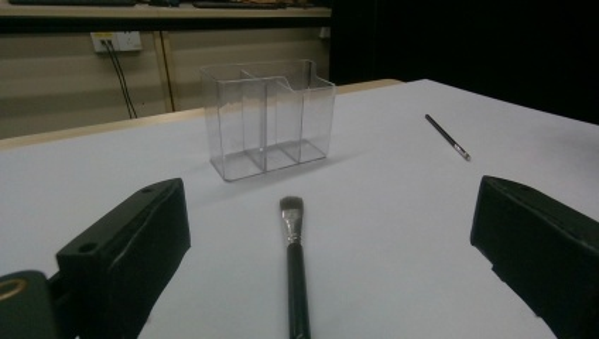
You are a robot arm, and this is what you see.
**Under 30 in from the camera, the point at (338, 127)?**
yes

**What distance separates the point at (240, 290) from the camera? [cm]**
~19.9 cm

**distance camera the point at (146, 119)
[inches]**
~19.2 in

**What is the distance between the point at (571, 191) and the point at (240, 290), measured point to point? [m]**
~0.360 m

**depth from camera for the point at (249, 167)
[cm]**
~30.8 cm

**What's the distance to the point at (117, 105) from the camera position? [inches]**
~51.8 in

